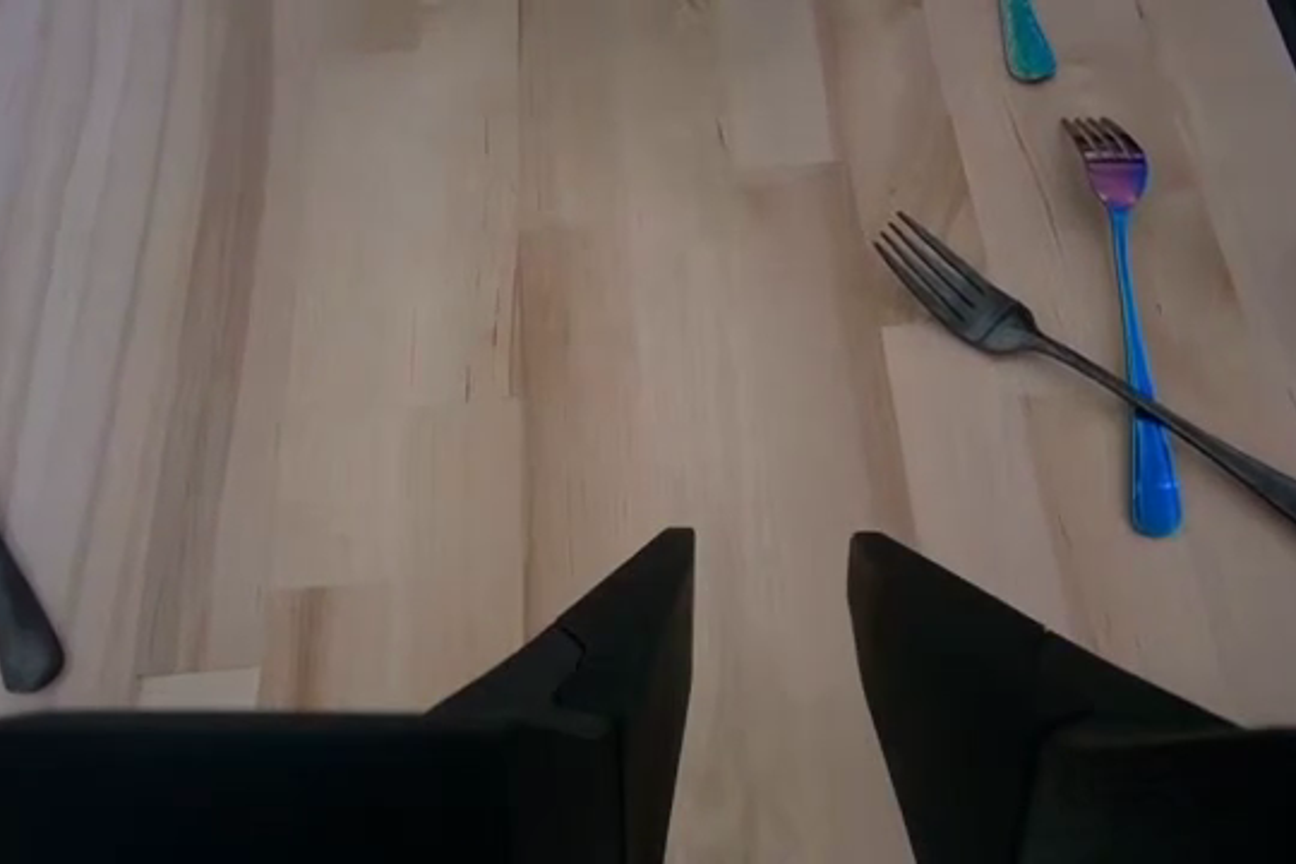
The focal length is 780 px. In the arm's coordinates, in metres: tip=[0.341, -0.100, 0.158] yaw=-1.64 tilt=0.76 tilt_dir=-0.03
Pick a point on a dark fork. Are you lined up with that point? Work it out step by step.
Dark fork: at (980, 313)
Going straight down, the gripper lands at: (769, 694)
Gap right in the picture: about 0.083 m
Gap up in the picture: about 0.134 m
Picture right, in the arm's axes = (cos(yaw), sin(yaw)) = (cos(-1.64), sin(-1.64)) = (-0.069, -0.998)
Picture up, in the arm's axes = (-sin(yaw), cos(yaw)) = (0.998, -0.069)
Move = gap right * picture right + gap up * picture up = 0.083 * (-0.069, -0.998) + 0.134 * (0.998, -0.069) = (0.128, -0.092) m
Target = tip + move = (0.341, -0.100) + (0.128, -0.092) = (0.469, -0.192) m
Length of the move = sqrt(0.128^2 + (-0.092)^2) = 0.158 m
Lined up (within 0.02 m)? 0.158 >= 0.02, so no
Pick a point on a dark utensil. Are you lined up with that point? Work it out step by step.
Dark utensil: at (30, 656)
Going straight down, the gripper lands at: (769, 694)
Gap right in the picture: about -0.260 m
Gap up in the picture: about 0.013 m
Picture right, in the arm's axes = (cos(yaw), sin(yaw)) = (cos(-1.64), sin(-1.64)) = (-0.069, -0.998)
Picture up, in the arm's axes = (-sin(yaw), cos(yaw)) = (0.998, -0.069)
Move = gap right * picture right + gap up * picture up = -0.260 * (-0.069, -0.998) + 0.013 * (0.998, -0.069) = (0.031, 0.259) m
Target = tip + move = (0.341, -0.100) + (0.031, 0.259) = (0.372, 0.159) m
Length of the move = sqrt(0.031^2 + 0.259^2) = 0.261 m
Lined up (within 0.02 m)? 0.261 >= 0.02, so no
